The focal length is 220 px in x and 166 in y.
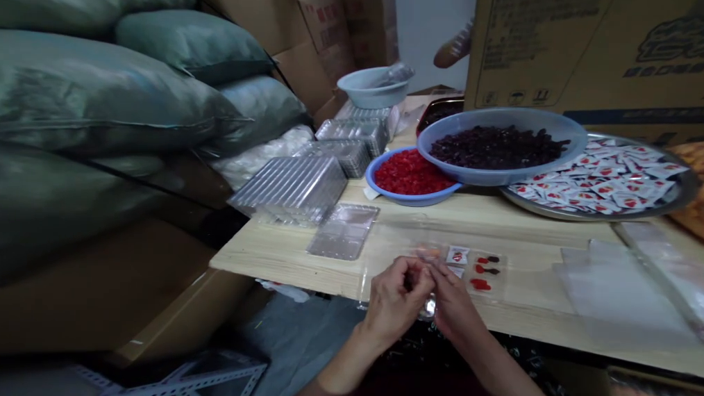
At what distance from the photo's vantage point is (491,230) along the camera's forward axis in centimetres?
44.2

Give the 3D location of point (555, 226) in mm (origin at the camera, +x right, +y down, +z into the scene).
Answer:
(450, 80, 408)

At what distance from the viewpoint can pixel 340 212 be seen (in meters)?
0.600

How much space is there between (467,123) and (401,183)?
0.838ft

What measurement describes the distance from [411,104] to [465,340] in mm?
1144

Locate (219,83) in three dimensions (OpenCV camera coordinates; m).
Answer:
(-0.386, -0.453, 0.785)

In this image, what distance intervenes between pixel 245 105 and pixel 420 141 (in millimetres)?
649

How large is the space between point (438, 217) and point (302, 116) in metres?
0.918

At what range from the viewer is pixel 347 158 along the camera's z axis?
2.145 feet

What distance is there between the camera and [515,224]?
0.439m

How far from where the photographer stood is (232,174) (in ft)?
3.026

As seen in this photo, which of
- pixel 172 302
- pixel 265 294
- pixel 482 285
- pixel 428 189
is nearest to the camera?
pixel 482 285

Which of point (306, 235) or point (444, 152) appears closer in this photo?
point (444, 152)

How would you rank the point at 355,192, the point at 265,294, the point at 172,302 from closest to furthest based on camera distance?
the point at 355,192
the point at 172,302
the point at 265,294

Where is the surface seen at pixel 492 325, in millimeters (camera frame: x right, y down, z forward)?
(228, 278, 300)

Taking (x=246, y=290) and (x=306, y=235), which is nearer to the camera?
(x=306, y=235)

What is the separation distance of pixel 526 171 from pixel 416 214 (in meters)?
0.267

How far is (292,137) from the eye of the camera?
1.039 m

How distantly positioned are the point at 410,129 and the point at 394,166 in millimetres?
354

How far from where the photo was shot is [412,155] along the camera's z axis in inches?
22.44

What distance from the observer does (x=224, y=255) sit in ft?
1.923

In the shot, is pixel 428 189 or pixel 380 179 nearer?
pixel 428 189

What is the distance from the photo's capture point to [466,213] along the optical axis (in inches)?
19.81
